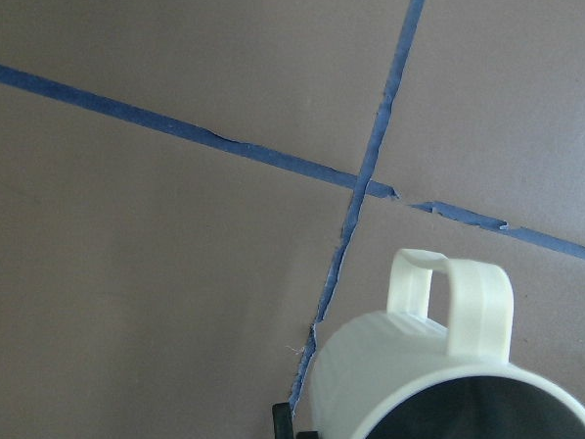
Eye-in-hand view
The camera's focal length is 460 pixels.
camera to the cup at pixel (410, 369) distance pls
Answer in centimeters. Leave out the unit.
15.4

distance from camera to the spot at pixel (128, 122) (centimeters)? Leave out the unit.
28.1

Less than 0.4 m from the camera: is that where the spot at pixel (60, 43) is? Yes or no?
yes

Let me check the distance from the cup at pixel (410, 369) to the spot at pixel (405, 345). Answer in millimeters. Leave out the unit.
24

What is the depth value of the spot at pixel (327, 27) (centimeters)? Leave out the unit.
29.8

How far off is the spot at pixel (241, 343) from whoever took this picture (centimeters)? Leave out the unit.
32.0

